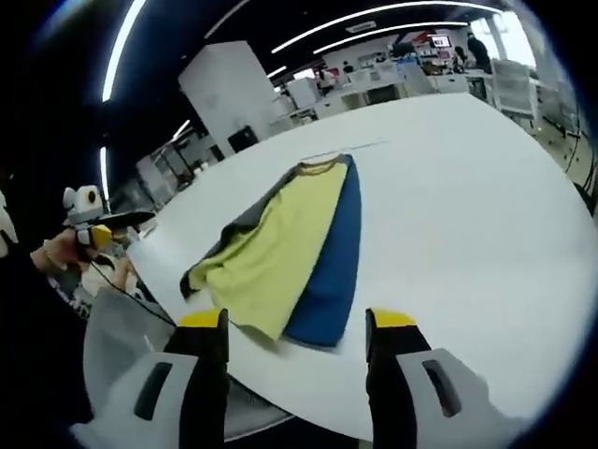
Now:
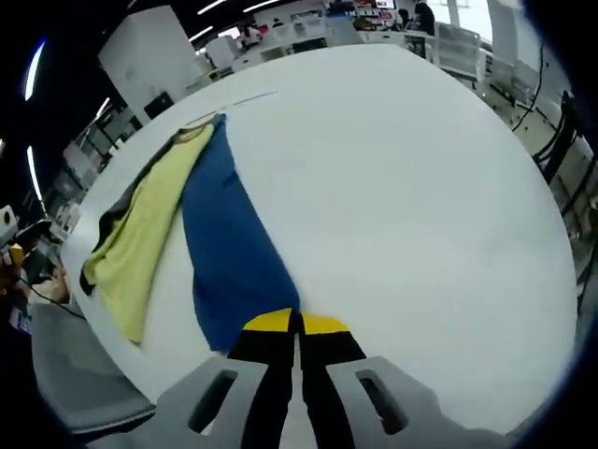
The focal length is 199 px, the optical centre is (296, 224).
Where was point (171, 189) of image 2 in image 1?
[328, 213]
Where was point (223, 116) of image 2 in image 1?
[350, 157]
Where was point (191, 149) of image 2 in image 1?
[327, 182]
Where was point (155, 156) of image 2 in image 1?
[280, 182]
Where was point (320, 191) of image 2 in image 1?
[462, 225]
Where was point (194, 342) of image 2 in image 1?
hidden
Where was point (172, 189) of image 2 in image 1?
[330, 213]
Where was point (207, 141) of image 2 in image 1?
[345, 177]
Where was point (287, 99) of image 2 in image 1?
[407, 149]
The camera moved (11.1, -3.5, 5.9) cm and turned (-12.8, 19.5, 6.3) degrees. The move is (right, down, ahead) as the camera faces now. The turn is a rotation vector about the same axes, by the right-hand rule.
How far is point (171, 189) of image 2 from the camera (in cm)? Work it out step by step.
Match in image 1: (328, 213)
Lens distortion: too large to triangulate
Depth by eye ≈ 22.6 cm
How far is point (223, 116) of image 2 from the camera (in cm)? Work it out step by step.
Match in image 1: (350, 157)
Lens distortion: too large to triangulate
Depth by eye ≈ 35.4 cm
